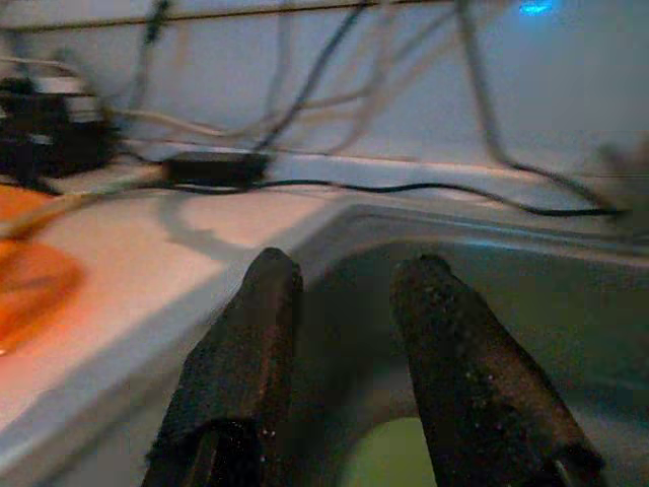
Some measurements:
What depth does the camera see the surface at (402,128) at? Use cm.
Roughly 43.8 cm.

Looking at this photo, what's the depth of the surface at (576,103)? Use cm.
It's 35.9 cm away.

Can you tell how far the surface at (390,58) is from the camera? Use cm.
About 40.3 cm from the camera.

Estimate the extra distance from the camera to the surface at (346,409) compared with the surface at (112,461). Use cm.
18.4 cm, approximately.

